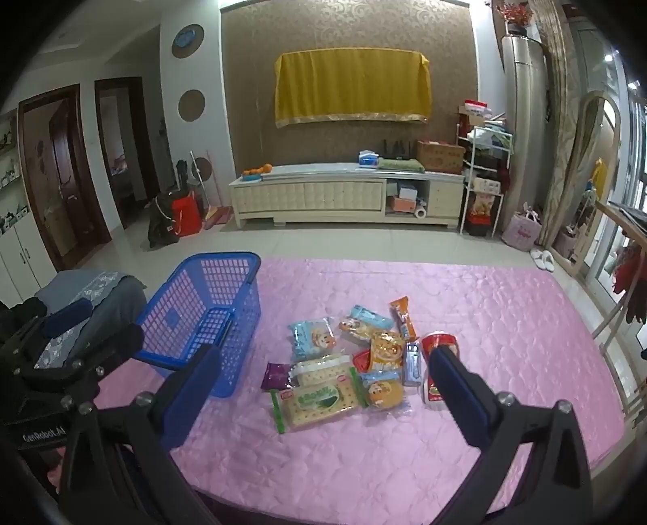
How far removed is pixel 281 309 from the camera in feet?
1.54

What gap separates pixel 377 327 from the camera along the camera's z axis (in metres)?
0.40

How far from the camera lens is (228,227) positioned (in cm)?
182.2

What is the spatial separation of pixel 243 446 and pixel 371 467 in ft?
0.54

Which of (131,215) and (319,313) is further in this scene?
(131,215)

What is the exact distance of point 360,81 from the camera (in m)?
1.42

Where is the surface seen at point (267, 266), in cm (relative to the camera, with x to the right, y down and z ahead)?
(-13.7, -1.9, 59.0)

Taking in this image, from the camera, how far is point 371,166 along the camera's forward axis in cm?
153.3

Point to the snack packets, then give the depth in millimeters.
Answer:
(344, 363), 362 millimeters

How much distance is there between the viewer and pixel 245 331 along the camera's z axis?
1.241ft

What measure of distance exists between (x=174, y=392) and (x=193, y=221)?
2011mm

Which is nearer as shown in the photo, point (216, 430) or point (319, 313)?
point (216, 430)

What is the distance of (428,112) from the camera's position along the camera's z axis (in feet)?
4.51

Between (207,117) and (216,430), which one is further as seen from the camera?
(207,117)

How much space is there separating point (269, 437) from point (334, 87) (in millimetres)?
2001

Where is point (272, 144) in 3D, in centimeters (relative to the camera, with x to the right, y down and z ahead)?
(-41.5, -102.8, 174.3)

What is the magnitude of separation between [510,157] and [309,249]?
1.61 meters

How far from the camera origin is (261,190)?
1.62 meters
